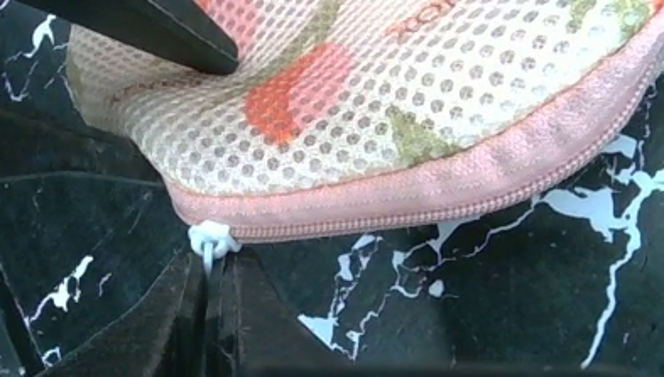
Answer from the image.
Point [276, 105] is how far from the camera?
131 mm
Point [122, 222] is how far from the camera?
261 mm
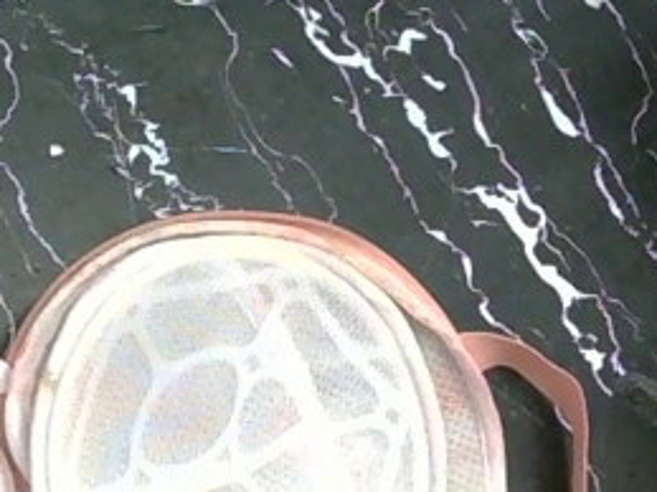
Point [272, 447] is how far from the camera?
372 mm
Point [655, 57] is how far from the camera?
527 mm
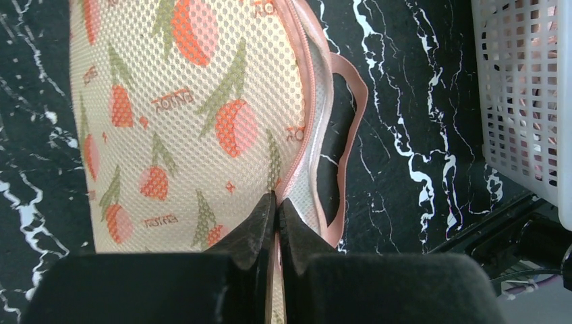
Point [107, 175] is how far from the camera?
162 mm
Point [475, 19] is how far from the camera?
288 mm
